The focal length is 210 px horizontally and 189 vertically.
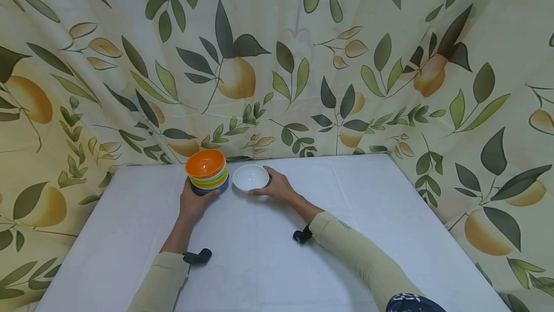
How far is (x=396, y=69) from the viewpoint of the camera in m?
0.525

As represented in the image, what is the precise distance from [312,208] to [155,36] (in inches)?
21.31

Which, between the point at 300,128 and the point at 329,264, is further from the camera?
the point at 300,128

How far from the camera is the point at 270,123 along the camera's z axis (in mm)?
636

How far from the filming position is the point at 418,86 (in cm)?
59.9

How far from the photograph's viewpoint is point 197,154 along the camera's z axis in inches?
24.02

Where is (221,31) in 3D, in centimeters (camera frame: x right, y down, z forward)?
(-9.6, -28.5, 42.6)

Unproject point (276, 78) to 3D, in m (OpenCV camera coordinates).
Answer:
(0.022, -0.220, 0.527)

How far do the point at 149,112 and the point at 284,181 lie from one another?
1.415ft

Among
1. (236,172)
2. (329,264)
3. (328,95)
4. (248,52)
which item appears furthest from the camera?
(236,172)

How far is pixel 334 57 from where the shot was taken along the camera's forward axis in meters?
0.500

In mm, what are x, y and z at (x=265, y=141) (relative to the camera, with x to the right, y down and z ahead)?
(-10, -54, 683)

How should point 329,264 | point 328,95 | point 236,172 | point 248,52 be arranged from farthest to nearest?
point 236,172 > point 328,95 > point 329,264 > point 248,52

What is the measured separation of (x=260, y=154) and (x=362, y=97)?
0.379 metres

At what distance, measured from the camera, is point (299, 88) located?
0.555m

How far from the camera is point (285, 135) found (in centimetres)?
68.1

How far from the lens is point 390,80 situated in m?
0.545

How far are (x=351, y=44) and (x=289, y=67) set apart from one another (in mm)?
158

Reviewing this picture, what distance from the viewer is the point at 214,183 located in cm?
60.0

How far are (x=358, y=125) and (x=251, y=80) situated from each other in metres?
0.379

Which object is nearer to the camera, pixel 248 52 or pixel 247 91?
pixel 248 52

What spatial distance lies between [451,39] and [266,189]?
2.013ft

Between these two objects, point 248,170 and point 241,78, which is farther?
point 248,170
